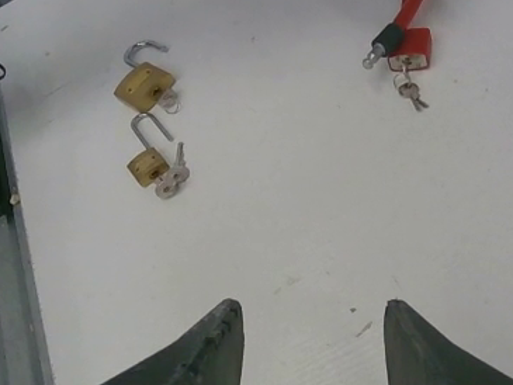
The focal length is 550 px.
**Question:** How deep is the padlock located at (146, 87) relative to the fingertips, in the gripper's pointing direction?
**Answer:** 367 millimetres

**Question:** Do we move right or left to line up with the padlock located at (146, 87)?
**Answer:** Left

